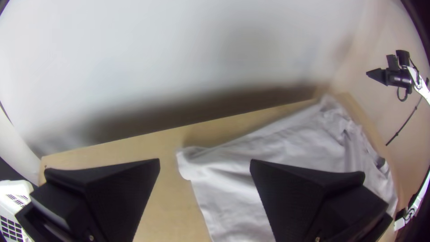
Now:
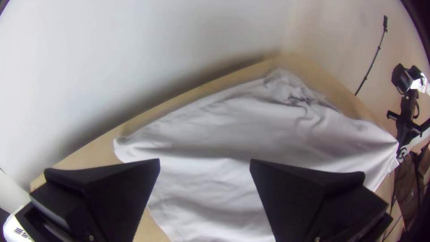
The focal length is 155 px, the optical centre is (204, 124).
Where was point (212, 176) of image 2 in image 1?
hidden
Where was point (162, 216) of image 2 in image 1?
out of view
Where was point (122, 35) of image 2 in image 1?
[206, 19]
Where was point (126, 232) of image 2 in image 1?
on the gripper
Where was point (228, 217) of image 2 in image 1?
out of view
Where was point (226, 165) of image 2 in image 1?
hidden
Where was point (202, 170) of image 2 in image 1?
hidden
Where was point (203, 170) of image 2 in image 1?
hidden
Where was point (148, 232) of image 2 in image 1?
out of view
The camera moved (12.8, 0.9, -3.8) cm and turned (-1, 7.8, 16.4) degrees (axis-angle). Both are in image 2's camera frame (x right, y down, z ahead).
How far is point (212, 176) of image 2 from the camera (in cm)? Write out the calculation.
In image 1: hidden, so can't triangulate
Depth by eye ≈ 25.7 cm
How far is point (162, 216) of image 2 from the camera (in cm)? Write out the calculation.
In image 1: out of view, so can't triangulate
Depth by eye ≈ 20.8 cm
